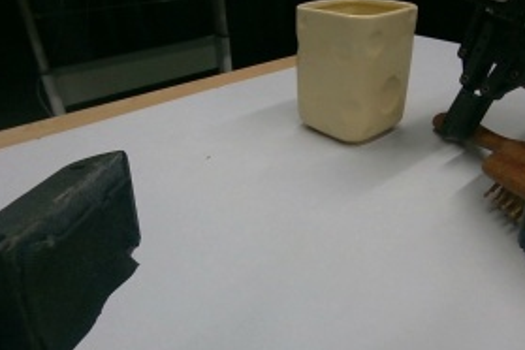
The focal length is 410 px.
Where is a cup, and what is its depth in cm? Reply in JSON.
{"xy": [354, 29], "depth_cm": 30.6}
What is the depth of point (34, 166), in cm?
33.6
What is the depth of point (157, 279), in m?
0.23
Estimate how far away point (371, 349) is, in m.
0.19
